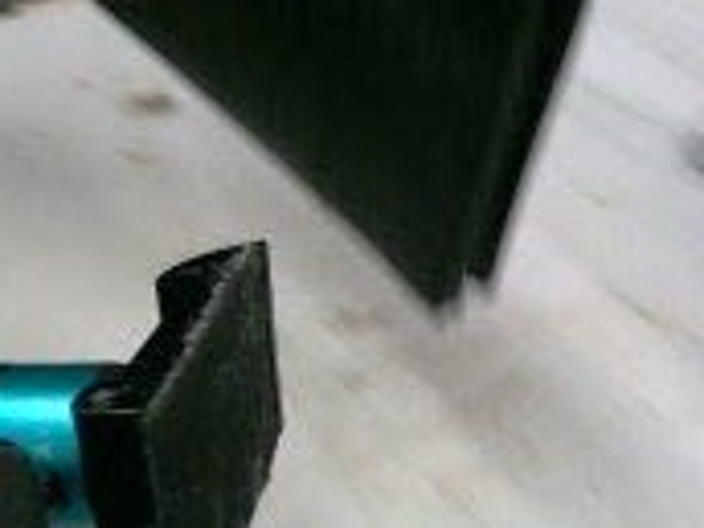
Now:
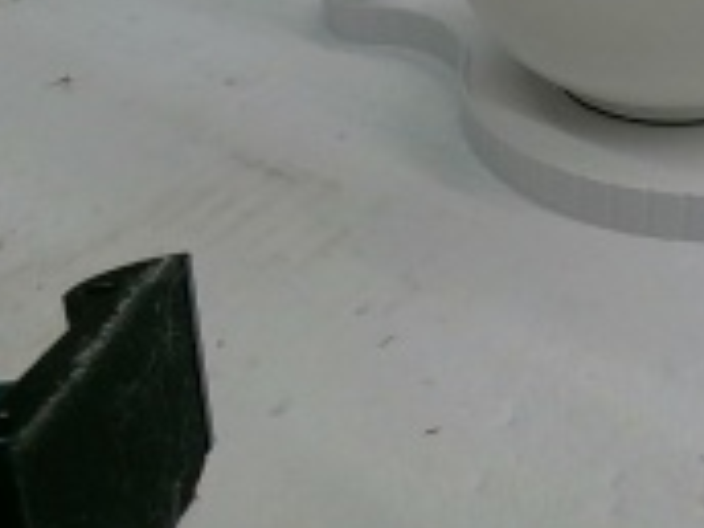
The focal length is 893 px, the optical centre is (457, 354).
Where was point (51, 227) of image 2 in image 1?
[430, 313]
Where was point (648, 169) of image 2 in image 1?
out of view
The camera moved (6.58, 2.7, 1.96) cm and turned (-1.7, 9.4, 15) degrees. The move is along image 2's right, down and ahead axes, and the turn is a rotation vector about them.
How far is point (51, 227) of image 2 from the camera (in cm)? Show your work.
Match in image 1: (430, 313)
Lens distortion: small
With the camera's turn undone = (430, 313) rotated by (1.7, -9.4, -15) degrees = (269, 314)
Shift in x = 269 − 51 = 218 px
Pixels from centre = 269 − 457 = -188 px
Depth = (focal length × move right − pixels from centre × move ahead) / shift = (893 × 6.58 − (-188) × 1.96) / 218 = (5875.94 − (-368.48)) / 218 = 6244.42 / 218 = 28.6 cm
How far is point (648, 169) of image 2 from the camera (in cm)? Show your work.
Match in image 1: out of view, so can't triangulate
Depth by eye ≈ 24.4 cm
